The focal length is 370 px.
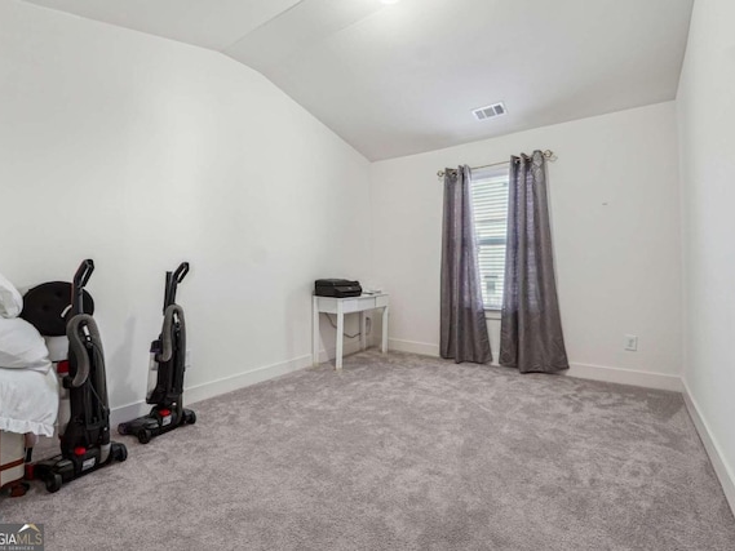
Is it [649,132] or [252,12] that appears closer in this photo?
[252,12]

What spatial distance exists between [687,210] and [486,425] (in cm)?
198

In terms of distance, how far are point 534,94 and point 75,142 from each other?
125 inches

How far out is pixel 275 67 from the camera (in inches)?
121

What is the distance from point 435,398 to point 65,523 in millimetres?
2097

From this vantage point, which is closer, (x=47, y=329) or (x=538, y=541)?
(x=538, y=541)

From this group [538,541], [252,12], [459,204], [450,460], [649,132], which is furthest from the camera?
[459,204]

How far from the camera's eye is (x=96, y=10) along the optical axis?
7.08 feet

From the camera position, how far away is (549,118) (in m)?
3.19

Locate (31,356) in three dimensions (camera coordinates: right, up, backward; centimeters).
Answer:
(-147, -36, -166)

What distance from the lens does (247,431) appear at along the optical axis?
218cm

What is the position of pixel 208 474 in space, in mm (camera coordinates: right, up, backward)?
(-733, -920, -1730)

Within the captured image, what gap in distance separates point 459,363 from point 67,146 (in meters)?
3.42

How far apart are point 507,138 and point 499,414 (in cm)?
255

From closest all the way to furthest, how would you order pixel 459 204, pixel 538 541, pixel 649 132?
pixel 538 541
pixel 649 132
pixel 459 204

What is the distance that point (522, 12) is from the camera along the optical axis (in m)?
2.29

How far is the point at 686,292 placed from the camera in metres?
2.59

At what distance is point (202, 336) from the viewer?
275 cm

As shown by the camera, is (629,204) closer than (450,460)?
No

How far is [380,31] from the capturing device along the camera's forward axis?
2.58 meters

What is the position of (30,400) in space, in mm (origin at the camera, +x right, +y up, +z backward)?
(-1413, -527, -1585)

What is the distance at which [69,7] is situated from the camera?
2095 mm

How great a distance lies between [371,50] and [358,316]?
2.61 metres
